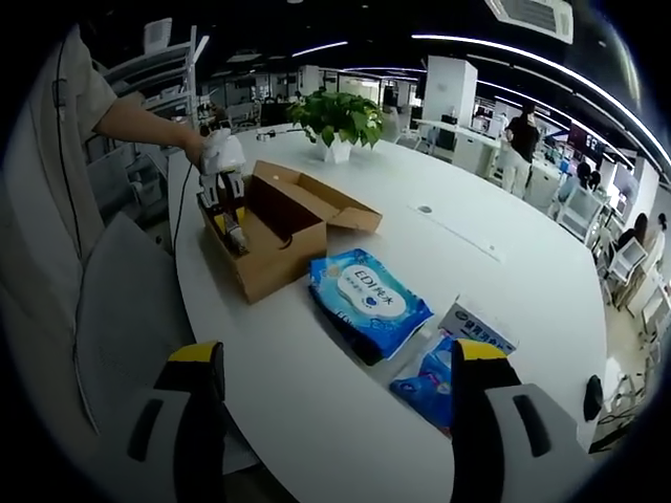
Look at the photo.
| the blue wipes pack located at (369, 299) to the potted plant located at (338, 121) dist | 66 cm |
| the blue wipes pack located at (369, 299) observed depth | 29 cm |
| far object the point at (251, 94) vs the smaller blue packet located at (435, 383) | the point at (251, 94) |
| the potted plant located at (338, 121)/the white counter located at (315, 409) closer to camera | the white counter |
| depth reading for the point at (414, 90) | 460 cm |
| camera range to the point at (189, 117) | 162 cm |
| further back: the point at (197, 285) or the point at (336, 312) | the point at (197, 285) |
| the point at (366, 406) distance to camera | 21 cm |
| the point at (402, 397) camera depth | 22 cm |
